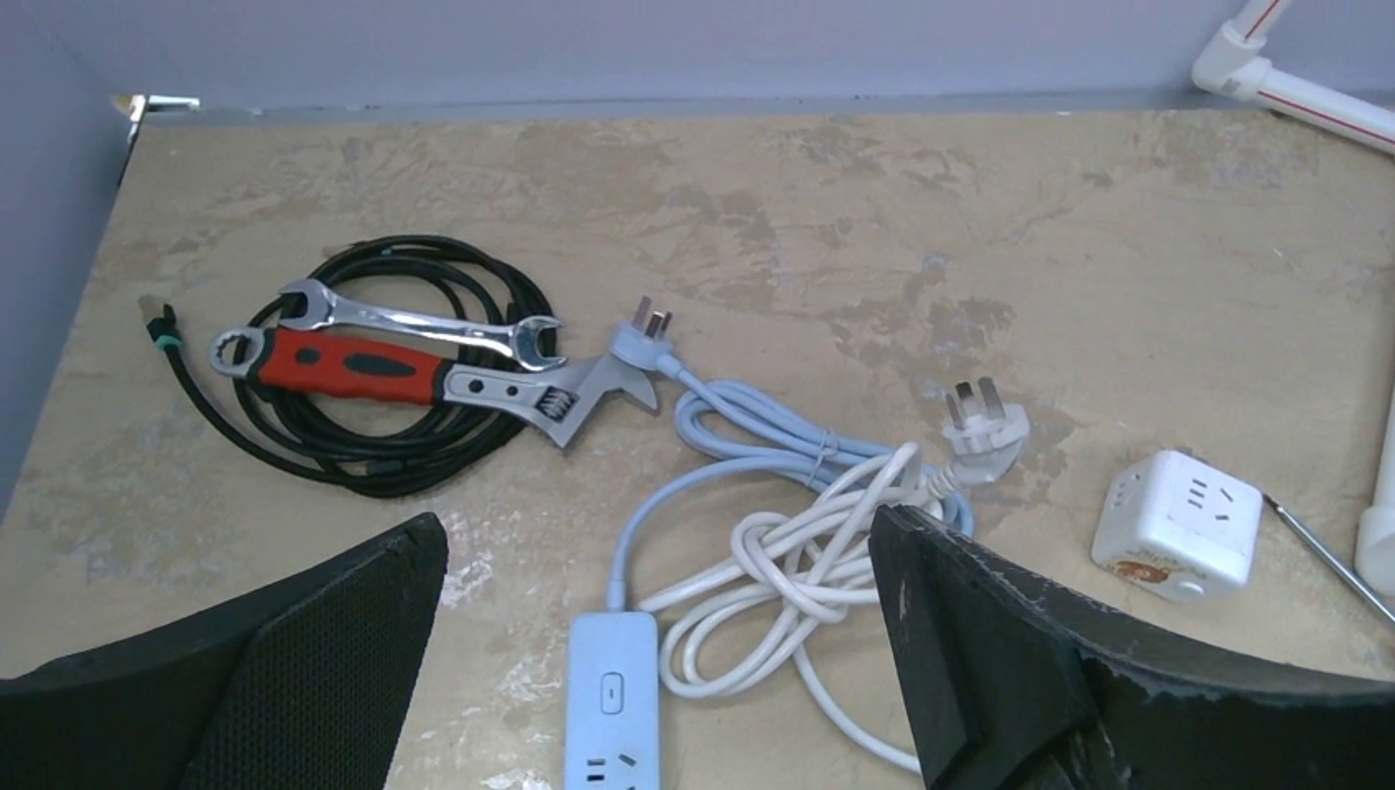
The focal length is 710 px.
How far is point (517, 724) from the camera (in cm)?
35.2
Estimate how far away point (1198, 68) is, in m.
0.567
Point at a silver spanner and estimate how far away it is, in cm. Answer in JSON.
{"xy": [331, 311], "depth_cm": 41.5}
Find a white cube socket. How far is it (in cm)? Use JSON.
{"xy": [1178, 519], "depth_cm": 35.7}
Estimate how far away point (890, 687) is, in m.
0.370
